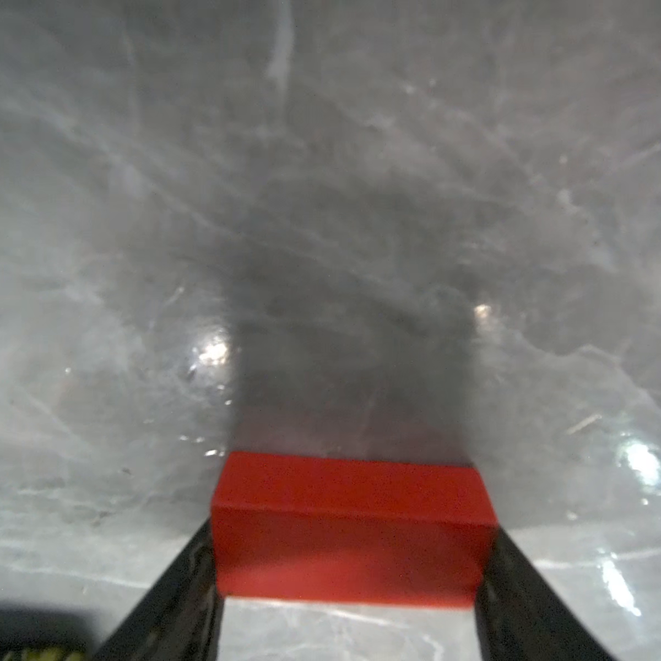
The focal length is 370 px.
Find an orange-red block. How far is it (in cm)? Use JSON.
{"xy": [345, 531], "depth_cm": 7.9}
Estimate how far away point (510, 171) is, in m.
0.064
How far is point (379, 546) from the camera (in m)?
0.081
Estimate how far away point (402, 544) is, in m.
0.080
